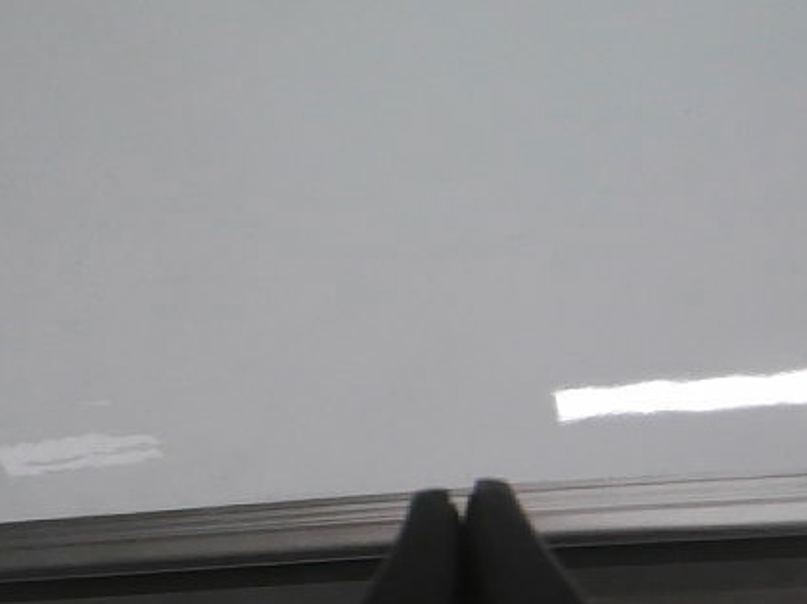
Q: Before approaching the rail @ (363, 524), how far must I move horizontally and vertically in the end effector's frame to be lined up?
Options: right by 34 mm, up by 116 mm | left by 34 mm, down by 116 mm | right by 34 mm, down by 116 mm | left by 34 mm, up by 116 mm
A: left by 34 mm, down by 116 mm
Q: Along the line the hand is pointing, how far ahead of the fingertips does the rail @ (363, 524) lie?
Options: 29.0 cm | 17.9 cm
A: 17.9 cm
